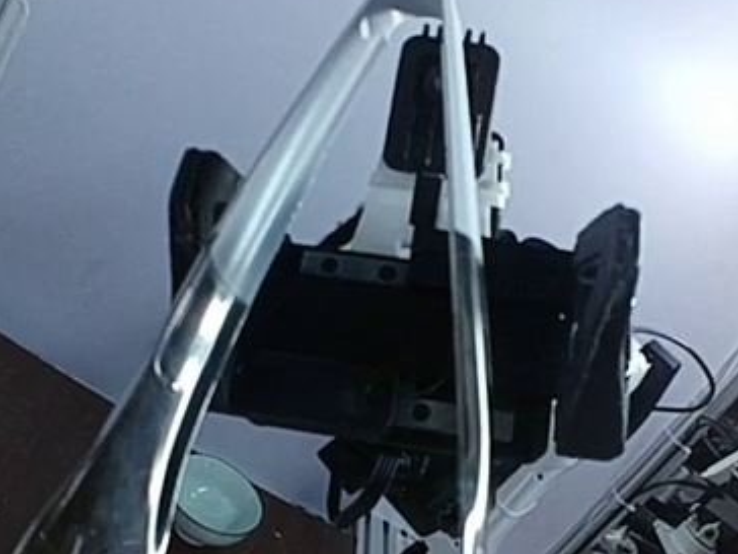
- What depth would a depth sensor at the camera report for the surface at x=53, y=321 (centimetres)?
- 83.4 cm
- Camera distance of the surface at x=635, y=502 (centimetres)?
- 84.9 cm
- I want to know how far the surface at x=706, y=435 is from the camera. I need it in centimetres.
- 81.0 cm
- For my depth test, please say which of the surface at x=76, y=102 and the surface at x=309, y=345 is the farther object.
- the surface at x=76, y=102
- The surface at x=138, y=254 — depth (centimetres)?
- 80.3 cm
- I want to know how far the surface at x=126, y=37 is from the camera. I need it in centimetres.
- 73.0 cm
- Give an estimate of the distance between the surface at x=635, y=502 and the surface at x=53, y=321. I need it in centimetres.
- 81.9 cm
